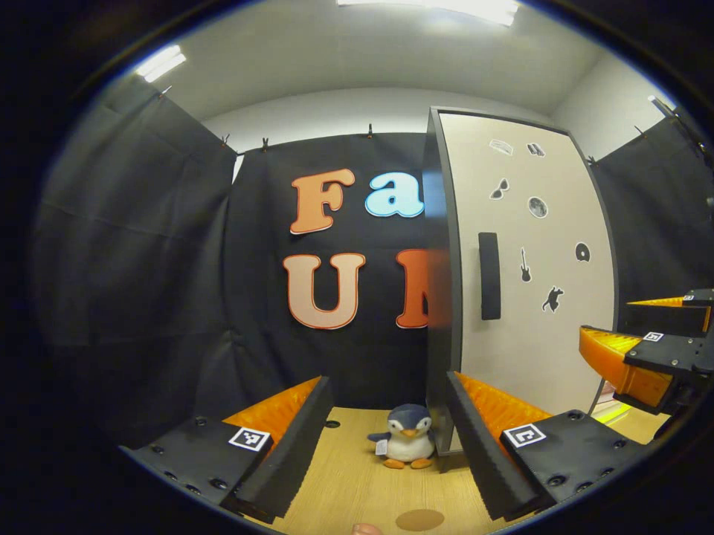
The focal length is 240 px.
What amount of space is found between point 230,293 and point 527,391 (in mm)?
948

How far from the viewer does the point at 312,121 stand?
109.6 cm

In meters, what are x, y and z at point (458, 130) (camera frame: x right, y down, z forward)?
(0.203, -0.339, 0.403)

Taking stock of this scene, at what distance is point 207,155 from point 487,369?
3.761ft

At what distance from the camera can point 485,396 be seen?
0.10 metres

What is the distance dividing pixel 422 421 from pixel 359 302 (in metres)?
0.55

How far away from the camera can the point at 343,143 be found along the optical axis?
3.327 ft

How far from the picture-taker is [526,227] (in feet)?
1.11

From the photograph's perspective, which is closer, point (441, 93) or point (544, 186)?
point (544, 186)

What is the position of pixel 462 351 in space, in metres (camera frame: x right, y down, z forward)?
(0.168, 0.155, 0.342)

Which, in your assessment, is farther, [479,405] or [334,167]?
[334,167]

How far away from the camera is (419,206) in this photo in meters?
0.90

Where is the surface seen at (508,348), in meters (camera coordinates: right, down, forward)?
(0.244, 0.153, 0.319)

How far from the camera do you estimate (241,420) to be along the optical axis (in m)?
0.08

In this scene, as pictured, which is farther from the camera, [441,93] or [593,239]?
[441,93]

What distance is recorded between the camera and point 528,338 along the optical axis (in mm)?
311

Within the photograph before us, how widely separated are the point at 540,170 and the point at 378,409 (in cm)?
108.2

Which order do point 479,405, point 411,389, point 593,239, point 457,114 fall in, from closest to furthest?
point 479,405 < point 593,239 < point 457,114 < point 411,389

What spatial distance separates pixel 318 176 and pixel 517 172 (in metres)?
0.81

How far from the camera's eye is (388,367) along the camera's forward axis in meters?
0.86

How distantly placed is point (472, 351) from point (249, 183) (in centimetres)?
106.8

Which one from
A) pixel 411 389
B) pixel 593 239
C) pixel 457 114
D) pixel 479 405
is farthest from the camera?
pixel 411 389

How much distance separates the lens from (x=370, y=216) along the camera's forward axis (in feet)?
3.03
